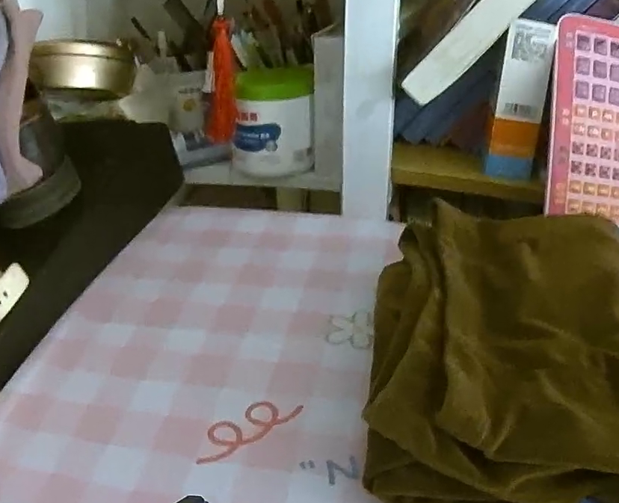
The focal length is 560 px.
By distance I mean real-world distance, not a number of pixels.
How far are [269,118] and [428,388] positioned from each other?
1.210 feet

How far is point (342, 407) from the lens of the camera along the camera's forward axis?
0.295 m

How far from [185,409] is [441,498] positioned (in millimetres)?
152

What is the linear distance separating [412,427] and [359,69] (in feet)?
1.000

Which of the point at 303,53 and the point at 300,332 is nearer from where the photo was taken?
the point at 300,332

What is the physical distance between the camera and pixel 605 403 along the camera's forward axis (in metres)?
0.216

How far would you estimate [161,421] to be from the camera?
0.956 feet

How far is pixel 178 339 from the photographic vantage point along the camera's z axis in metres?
0.354

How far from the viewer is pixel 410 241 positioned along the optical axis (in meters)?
0.343

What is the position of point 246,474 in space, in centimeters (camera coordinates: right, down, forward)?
(-3.3, 10.8, 25.8)

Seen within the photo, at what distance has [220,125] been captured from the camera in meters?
0.508

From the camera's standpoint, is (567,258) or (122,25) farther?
(122,25)

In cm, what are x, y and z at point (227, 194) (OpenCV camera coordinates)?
(-8.4, -5.9, 56.4)

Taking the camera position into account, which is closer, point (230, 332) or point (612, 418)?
point (612, 418)

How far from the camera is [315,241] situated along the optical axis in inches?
17.87

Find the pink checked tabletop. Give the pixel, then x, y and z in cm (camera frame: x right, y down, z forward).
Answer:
[217,358], at (-5.7, 6.4, 33.5)

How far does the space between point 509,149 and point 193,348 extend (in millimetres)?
304

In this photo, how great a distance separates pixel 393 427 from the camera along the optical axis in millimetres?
215
